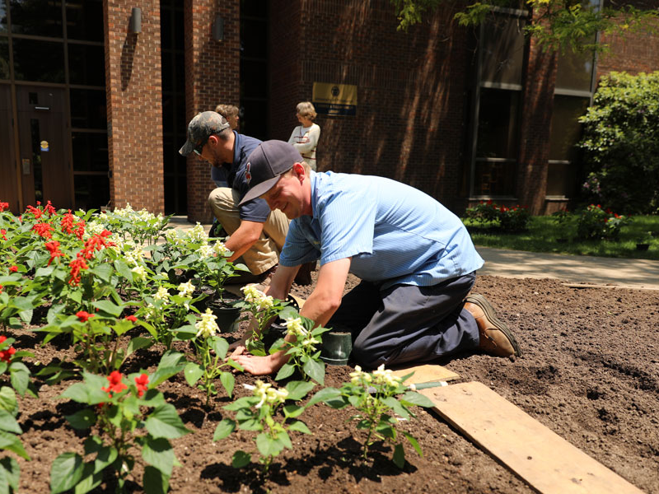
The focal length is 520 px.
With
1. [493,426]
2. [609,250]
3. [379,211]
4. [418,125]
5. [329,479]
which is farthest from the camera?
[418,125]

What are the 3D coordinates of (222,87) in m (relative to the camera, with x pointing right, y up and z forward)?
(-2.20, 3.28, 10.55)

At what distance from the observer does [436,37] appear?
12.4m

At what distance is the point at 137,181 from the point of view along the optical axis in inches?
412

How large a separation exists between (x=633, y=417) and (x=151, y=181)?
32.1 feet

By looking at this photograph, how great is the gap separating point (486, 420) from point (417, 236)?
102 centimetres

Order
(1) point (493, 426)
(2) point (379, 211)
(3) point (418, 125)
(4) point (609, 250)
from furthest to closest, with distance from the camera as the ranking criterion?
(3) point (418, 125) → (4) point (609, 250) → (2) point (379, 211) → (1) point (493, 426)

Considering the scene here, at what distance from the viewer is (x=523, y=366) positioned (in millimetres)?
3082

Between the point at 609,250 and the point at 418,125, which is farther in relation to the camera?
the point at 418,125

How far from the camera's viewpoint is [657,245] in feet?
28.6

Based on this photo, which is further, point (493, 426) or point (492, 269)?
point (492, 269)

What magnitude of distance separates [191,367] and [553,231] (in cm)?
1008

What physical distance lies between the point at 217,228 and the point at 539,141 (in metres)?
11.5

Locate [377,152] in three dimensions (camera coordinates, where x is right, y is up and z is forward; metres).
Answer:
(1.13, 2.23, 12.19)

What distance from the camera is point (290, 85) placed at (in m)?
11.5

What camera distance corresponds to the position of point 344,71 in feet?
37.7

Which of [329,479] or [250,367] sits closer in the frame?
[329,479]

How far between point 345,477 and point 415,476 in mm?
264

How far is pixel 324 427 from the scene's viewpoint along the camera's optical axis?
2143mm

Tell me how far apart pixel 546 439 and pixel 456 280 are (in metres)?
1.03

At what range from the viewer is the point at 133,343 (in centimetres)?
212

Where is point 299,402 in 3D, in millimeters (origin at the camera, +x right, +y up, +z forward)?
(-136, -698, 2314)

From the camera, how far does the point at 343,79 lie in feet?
37.8
